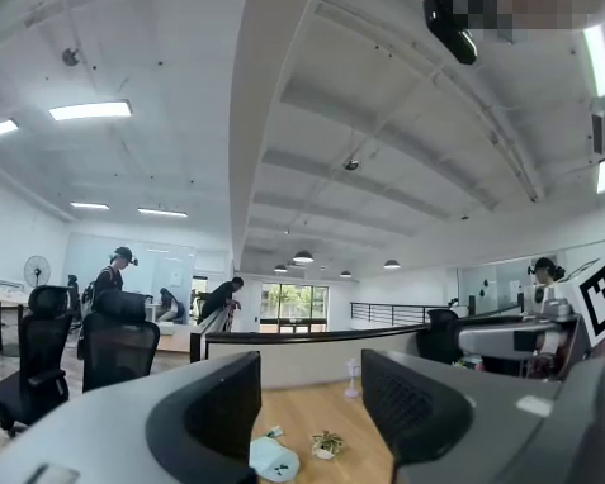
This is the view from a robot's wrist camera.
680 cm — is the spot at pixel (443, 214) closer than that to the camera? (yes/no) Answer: Yes
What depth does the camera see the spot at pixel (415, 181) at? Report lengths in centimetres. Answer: Estimated at 384.7 cm.
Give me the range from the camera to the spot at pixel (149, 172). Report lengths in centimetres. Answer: Estimated at 380.4 cm.
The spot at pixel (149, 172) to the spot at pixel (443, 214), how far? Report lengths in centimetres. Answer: 803.4 cm
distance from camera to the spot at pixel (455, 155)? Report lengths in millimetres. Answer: Roughly 2762 mm.
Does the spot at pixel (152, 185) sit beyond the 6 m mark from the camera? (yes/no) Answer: No
